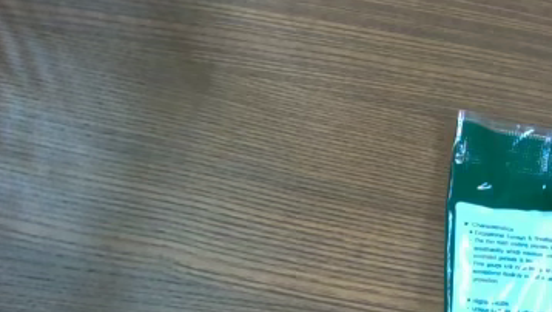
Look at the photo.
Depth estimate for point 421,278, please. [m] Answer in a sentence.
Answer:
I'd estimate 0.226 m.
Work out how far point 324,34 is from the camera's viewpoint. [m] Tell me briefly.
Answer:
Maybe 0.255 m.
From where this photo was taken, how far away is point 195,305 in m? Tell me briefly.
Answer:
About 0.225 m from the camera.
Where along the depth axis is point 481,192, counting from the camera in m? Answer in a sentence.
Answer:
Point 481,192 sits about 0.228 m away.
